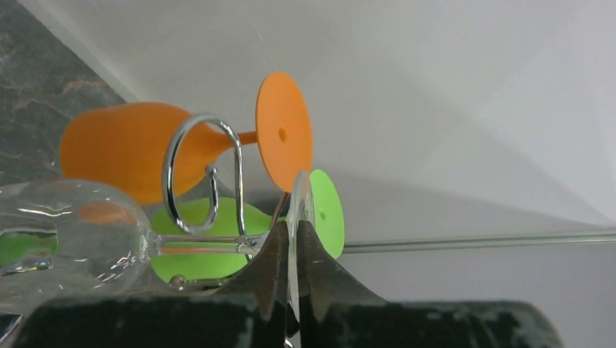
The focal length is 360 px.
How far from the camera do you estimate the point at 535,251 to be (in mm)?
978

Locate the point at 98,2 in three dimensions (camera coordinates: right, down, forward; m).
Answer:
(-0.262, -0.216, 0.448)

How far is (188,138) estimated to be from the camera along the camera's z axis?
0.242 metres

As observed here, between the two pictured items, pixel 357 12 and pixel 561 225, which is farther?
pixel 561 225

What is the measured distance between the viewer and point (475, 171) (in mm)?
751

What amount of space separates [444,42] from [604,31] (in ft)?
0.634

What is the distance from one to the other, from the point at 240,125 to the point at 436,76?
339mm

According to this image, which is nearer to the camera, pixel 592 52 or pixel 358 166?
pixel 592 52

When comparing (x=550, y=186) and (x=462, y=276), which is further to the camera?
(x=462, y=276)

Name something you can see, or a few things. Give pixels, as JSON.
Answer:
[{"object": "rack", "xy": [168, 174]}, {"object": "clear wine glass", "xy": [40, 230]}]

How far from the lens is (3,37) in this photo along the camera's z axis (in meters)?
0.391

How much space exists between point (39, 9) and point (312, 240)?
1.705 feet

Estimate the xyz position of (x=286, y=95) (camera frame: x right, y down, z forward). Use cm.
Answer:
(-1.4, -5.0, 23.1)

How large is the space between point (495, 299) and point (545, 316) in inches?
4.49

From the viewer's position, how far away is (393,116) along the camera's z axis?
61.7 cm

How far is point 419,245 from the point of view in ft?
3.512

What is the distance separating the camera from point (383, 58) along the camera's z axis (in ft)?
1.688

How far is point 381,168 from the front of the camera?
0.761 m
